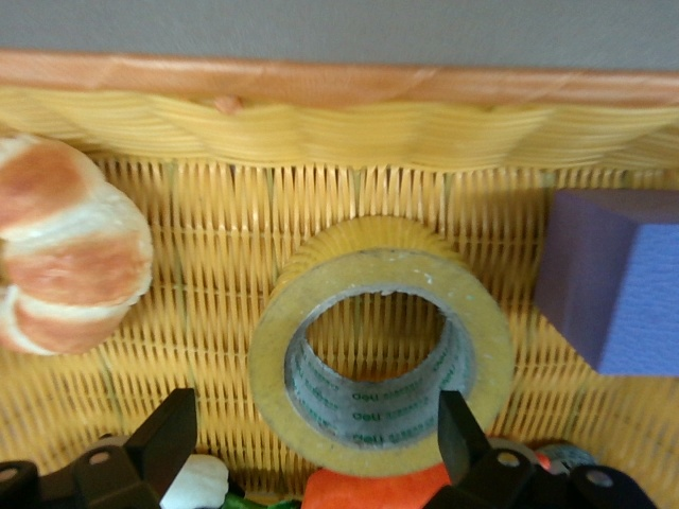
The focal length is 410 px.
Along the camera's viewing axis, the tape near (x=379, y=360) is 229 mm out.
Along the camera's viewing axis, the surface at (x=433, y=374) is 209 mm out.
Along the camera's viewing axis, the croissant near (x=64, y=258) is 155 mm out.
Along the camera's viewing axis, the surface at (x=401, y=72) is 123 mm out.
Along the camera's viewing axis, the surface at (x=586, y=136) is 151 mm out.
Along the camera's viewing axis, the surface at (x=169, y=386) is 234 mm out.
